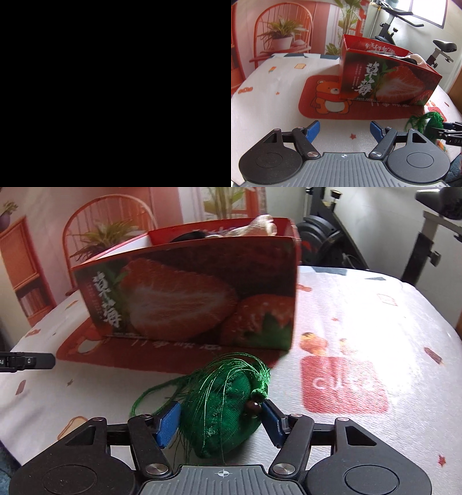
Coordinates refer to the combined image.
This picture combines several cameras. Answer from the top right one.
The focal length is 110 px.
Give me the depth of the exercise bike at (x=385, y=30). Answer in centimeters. Estimated at 94.5cm.
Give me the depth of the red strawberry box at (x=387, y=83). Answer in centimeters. Estimated at 24.6cm.
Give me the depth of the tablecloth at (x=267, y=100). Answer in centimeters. Estimated at 22.9cm.
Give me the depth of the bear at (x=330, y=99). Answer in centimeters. Estimated at 27.4cm.
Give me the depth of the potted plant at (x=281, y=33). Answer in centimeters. Estimated at 52.0cm.
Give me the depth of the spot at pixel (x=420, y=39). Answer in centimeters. Estimated at 87.0cm.
